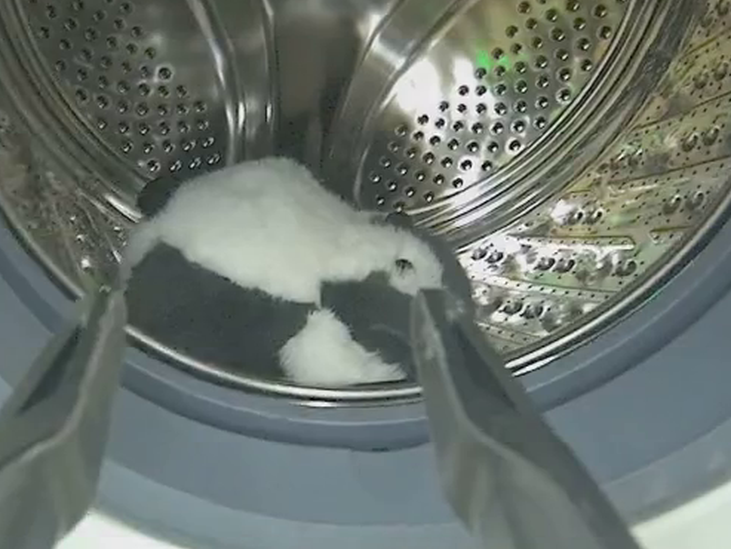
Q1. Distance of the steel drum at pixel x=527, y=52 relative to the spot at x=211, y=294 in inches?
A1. about 13.2 inches

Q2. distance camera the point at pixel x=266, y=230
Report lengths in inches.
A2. about 16.7 inches

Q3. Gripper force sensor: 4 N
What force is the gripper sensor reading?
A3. The gripper force sensor reads 4 N.

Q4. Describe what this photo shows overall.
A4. The camera looks into a shiny, perforated metal drum with a blue-grey rim, like the inside of a washing machine. A fluffy white and dark grey item lies at the bottom of the drum. Two grey gripper fingers reach in from the lower left and lower right.

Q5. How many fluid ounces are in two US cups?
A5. Two US cups hold 16 US fluid ounces.

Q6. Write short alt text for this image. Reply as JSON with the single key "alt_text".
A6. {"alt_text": "Two gripper fingers in front of a fluffy white and dark grey item inside a perforated metal drum"}

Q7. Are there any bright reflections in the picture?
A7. Yes, the shiny metal shows several bright reflections, including a small green glint.

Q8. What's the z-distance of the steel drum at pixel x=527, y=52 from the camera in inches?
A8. about 23.2 inches

